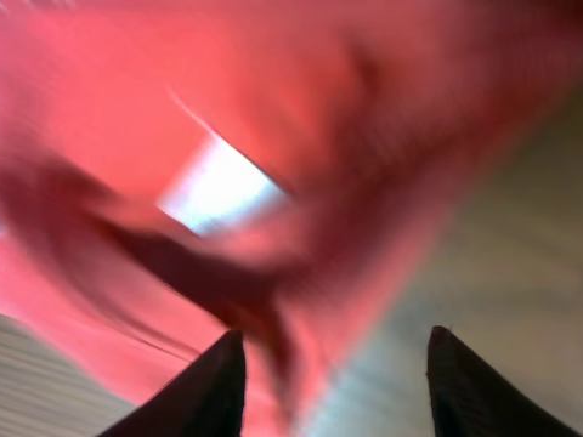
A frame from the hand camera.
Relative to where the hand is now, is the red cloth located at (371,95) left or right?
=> right
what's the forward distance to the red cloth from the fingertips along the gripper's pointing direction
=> 9.0 cm
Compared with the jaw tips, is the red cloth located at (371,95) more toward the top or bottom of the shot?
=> top
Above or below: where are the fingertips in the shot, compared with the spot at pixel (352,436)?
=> above
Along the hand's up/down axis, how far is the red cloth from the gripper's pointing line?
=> up by 5.0 cm
